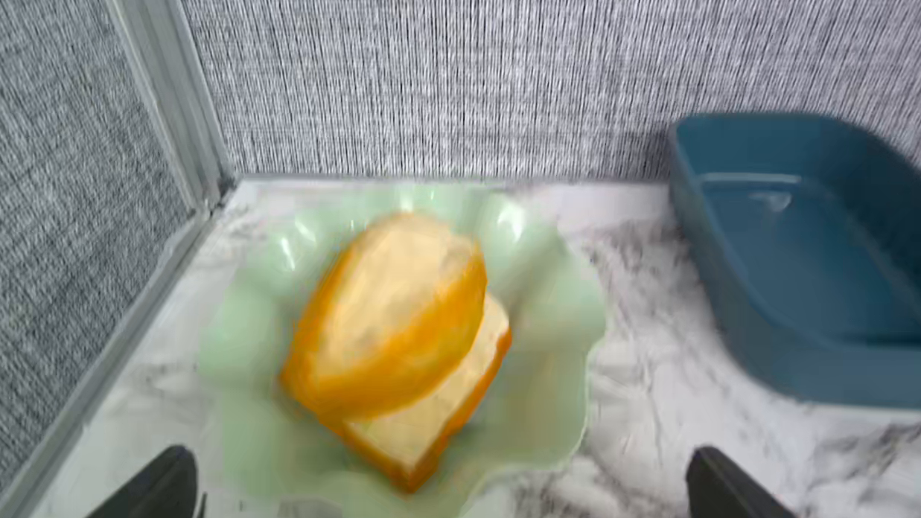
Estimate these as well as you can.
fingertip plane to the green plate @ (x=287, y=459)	8.9 cm
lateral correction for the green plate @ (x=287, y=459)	left
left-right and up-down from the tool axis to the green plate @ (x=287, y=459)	left: 6.4 cm and down: 11.9 cm
